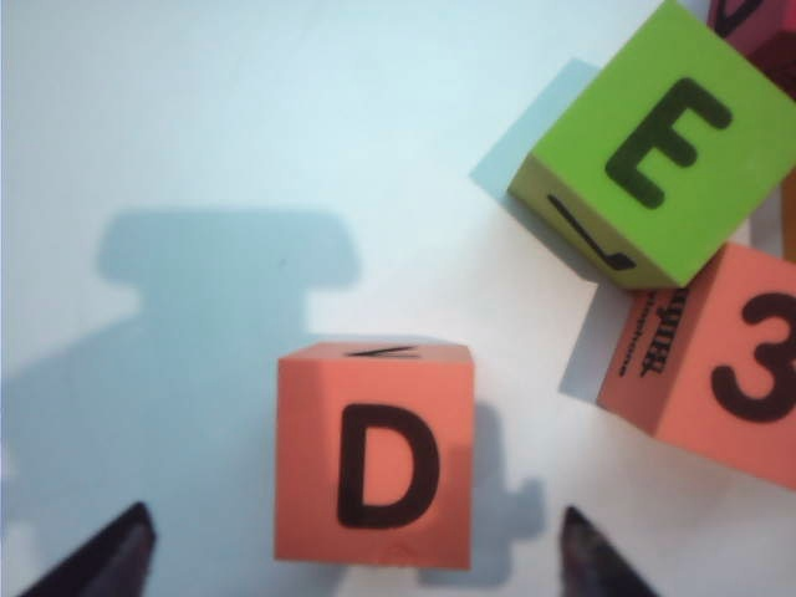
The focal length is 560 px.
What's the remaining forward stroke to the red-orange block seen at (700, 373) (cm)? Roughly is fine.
5
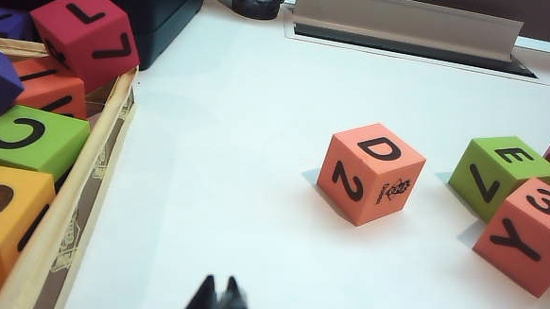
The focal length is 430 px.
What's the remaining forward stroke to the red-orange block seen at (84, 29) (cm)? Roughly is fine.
23
